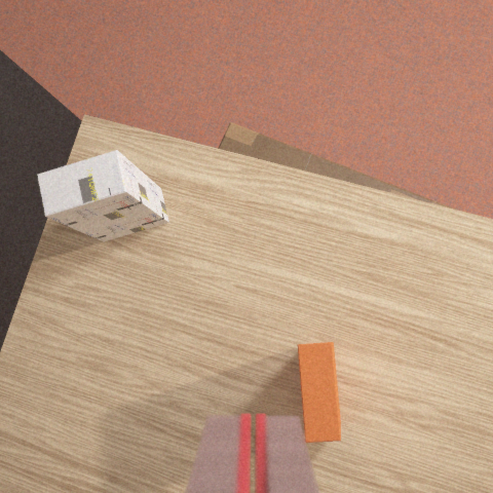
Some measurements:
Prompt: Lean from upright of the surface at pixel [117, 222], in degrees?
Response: 0

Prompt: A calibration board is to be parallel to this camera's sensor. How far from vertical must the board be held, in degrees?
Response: 77

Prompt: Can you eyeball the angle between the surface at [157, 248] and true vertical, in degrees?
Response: 90

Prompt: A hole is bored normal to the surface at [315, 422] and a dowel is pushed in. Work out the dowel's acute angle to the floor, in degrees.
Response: 90

